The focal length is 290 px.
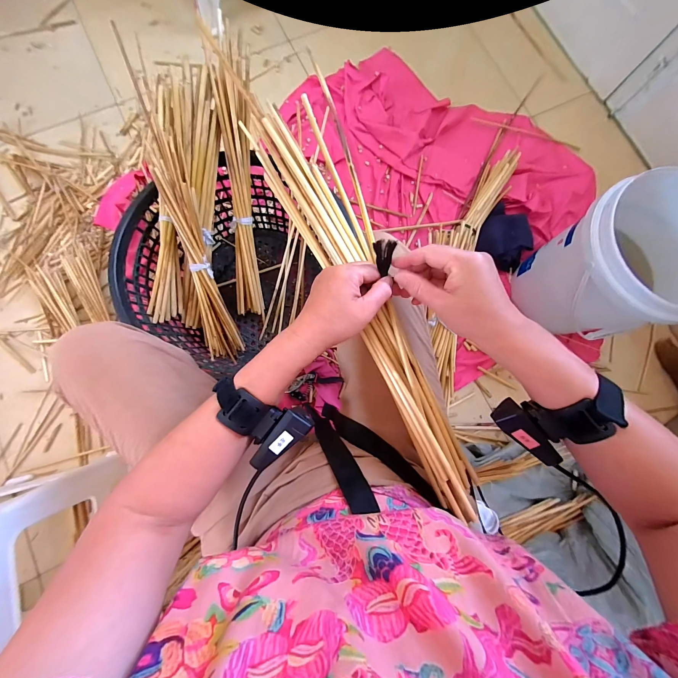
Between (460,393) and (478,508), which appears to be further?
(460,393)

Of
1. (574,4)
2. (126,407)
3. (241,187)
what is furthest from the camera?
(574,4)

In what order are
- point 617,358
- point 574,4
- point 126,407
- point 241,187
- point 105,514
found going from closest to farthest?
point 105,514
point 126,407
point 241,187
point 617,358
point 574,4

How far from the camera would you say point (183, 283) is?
0.669m

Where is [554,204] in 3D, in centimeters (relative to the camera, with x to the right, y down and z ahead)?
(63.0, -39.3, 84.1)

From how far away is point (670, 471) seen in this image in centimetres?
22.5

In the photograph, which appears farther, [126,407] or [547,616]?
[126,407]

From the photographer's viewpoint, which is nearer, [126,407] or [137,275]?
[126,407]

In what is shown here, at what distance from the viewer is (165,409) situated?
1.165 feet

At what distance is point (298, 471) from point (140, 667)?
226mm

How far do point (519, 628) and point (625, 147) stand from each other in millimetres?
1327

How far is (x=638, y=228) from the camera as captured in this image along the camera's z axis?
65.8 cm

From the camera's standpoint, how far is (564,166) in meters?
0.861

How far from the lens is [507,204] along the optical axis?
833 mm

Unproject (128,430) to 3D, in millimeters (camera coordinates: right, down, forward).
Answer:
(-245, 107, 335)

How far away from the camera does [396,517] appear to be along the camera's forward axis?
258 millimetres

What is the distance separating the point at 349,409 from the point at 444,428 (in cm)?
16.7

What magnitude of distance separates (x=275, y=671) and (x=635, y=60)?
1489mm

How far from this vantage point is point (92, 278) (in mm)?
783

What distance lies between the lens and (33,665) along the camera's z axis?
0.504 feet

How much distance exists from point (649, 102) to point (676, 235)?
537 millimetres

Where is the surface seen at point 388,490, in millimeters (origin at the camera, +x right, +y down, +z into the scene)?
(57, 174, 331)

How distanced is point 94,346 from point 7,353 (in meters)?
0.747
